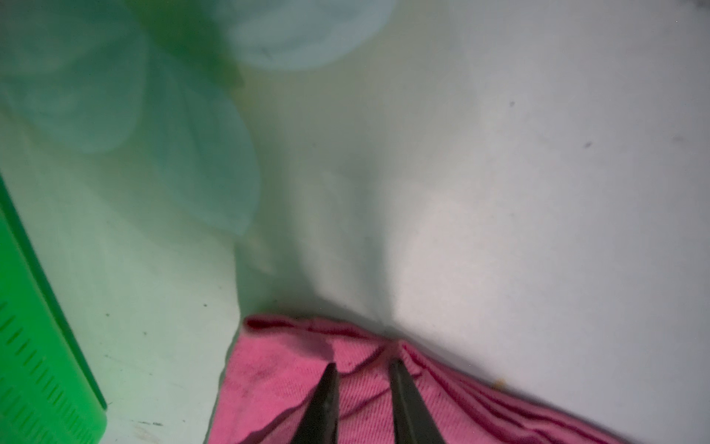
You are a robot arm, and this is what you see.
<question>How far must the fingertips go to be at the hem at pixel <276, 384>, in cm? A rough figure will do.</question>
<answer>5 centimeters</answer>
